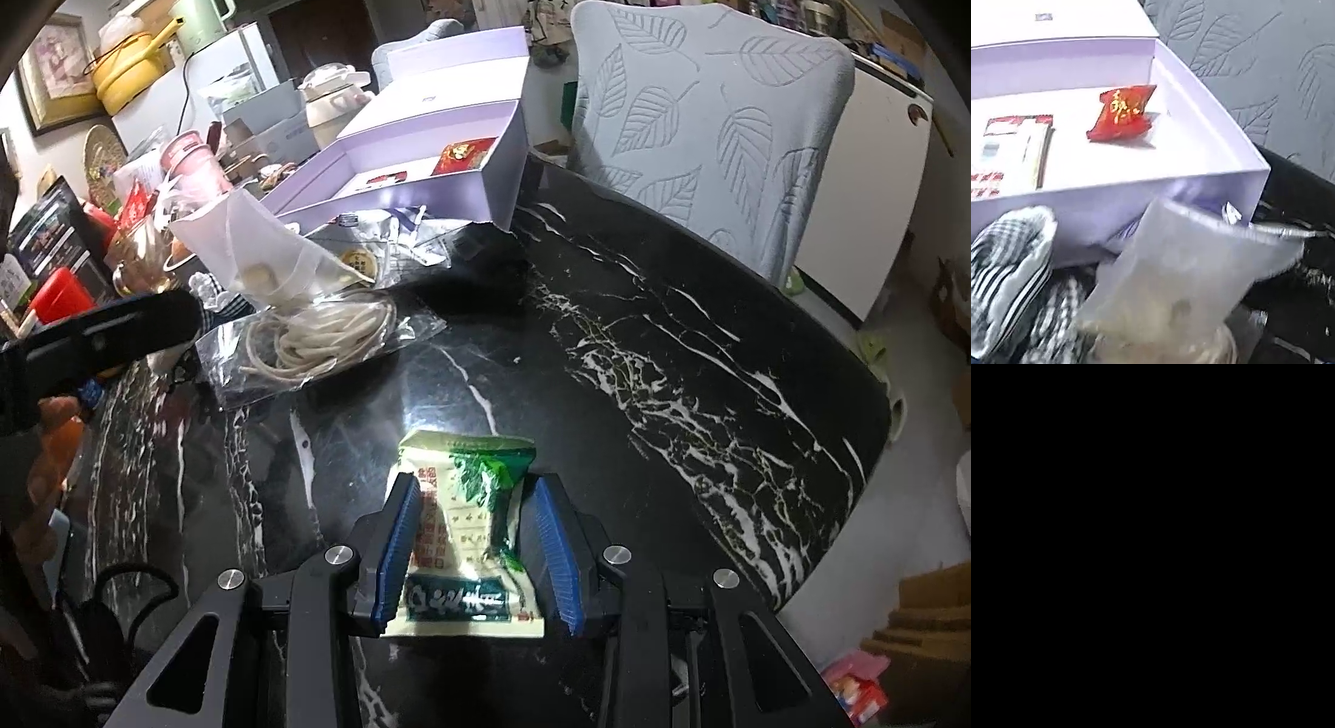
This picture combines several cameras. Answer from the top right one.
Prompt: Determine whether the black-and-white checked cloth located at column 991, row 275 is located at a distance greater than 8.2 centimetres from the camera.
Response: yes

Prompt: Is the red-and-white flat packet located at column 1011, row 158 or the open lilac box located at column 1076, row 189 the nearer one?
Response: the open lilac box

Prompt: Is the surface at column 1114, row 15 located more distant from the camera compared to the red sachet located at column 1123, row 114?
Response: yes

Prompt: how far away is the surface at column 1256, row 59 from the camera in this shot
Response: Depth: 56.8 centimetres.

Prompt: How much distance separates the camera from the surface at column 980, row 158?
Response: Around 27.9 centimetres.

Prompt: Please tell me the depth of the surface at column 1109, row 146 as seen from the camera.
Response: Depth: 32.3 centimetres.

